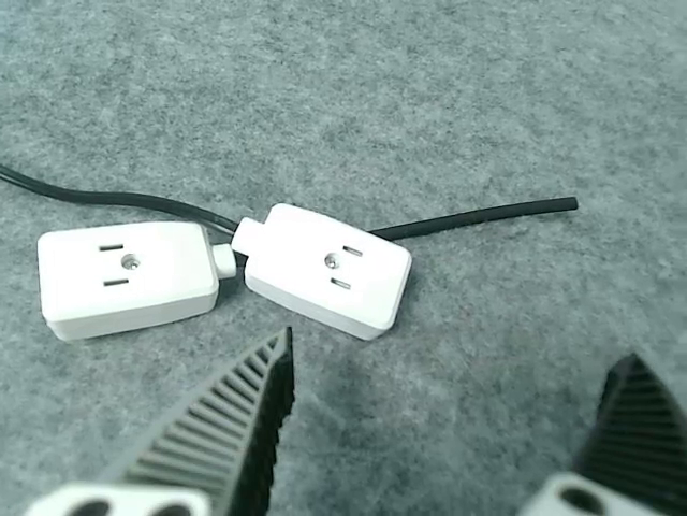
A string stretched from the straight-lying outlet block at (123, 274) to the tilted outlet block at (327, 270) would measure 55 millimetres.
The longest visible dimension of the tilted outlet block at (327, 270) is 52 millimetres.
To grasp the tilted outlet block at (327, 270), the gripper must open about 29 millimetres.
